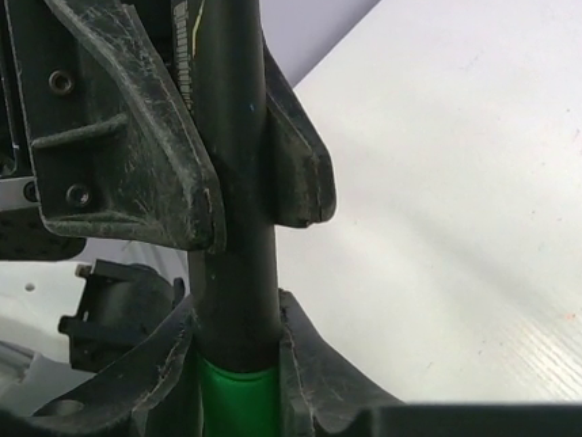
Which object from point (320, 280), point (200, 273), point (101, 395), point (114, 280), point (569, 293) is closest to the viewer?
point (101, 395)

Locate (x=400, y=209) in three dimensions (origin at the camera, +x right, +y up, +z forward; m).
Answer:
(0.092, 0.007, 0.457)

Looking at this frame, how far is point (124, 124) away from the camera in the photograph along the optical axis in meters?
0.113

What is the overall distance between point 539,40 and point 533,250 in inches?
8.28

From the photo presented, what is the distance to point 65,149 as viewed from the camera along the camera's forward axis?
13.8cm

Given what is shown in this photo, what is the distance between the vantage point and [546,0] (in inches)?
19.46

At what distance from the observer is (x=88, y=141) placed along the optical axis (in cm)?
13.6

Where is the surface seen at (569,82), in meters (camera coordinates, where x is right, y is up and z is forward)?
(0.215, 0.105, 0.429)

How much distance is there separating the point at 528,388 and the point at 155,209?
0.291 m

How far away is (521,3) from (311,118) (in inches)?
9.18

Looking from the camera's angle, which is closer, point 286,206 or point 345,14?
point 286,206

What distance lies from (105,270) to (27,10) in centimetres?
27.6

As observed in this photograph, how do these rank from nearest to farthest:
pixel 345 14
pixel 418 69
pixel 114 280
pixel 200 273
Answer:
1. pixel 200 273
2. pixel 114 280
3. pixel 418 69
4. pixel 345 14

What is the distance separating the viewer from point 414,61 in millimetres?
559

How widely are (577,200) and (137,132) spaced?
0.345 m

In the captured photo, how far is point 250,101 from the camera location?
93mm

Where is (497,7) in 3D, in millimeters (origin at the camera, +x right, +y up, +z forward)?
(198, 203, 531)

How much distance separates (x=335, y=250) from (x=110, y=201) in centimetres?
35.7

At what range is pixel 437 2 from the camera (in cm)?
59.4

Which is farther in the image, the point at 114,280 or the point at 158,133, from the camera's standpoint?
the point at 114,280

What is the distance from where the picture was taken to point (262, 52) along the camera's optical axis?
0.318 feet

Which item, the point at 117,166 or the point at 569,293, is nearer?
the point at 117,166

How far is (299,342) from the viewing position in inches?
4.10
